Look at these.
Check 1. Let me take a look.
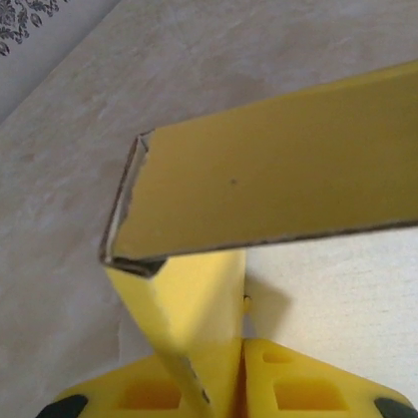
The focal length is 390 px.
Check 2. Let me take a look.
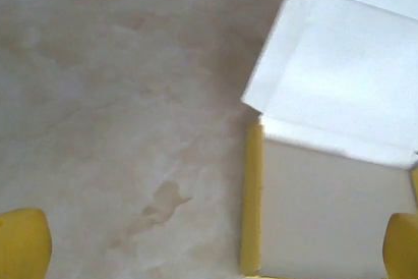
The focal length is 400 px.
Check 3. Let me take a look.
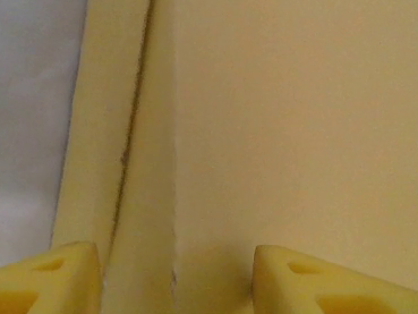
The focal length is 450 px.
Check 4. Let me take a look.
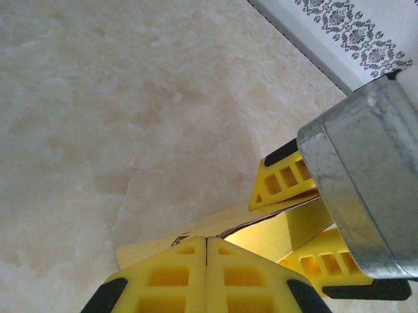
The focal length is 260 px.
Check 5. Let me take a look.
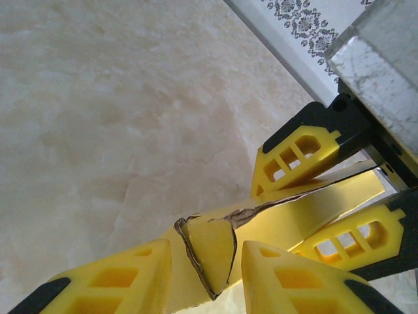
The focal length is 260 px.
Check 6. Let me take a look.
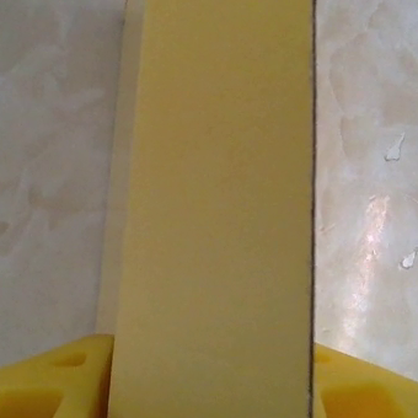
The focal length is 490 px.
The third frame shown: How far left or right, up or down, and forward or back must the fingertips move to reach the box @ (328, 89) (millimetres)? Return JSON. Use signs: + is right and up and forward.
{"right_mm": 43, "up_mm": 21, "forward_mm": 46}
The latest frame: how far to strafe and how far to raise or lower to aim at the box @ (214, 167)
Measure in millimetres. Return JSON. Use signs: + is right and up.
{"right_mm": 4, "up_mm": 43}
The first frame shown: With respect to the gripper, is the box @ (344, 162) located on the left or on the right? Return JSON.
{"estimate": "right"}
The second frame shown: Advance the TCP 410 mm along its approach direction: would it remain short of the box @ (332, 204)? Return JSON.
{"estimate": false}
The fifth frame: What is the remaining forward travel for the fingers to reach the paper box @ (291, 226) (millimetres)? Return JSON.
{"estimate_mm": 28}
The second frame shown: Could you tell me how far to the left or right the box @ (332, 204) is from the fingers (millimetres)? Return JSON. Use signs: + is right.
{"right_mm": 115}
